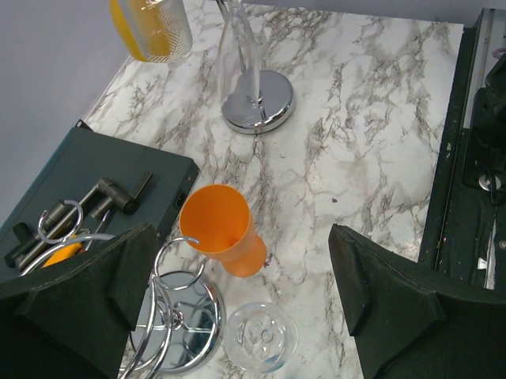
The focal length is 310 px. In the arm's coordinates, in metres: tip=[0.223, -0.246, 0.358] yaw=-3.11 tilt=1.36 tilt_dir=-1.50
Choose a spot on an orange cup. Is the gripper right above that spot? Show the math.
Orange cup: pixel (222, 238)
Going straight down, the gripper lands at: (292, 314)
Error right in the image ≈ -0.087 m
Error up in the image ≈ 0.094 m
Image right, in the arm's axes = (cos(yaw), sin(yaw)) = (cos(-3.11), sin(-3.11)) = (-1.000, -0.032)
Image up, in the arm's axes = (-sin(yaw), cos(yaw)) = (0.032, -1.000)
Move = error right × image right + error up × image up = -0.087 × (-1.000, -0.032) + 0.094 × (0.032, -1.000) = (0.090, -0.091) m
Goal = tip + move = (0.223, -0.246) + (0.090, -0.091) = (0.313, -0.337) m
Length of the move = √(0.090² + (-0.091)²) = 0.128 m
Lined up (within 0.02 m)? 0.128 ≥ 0.02, so no
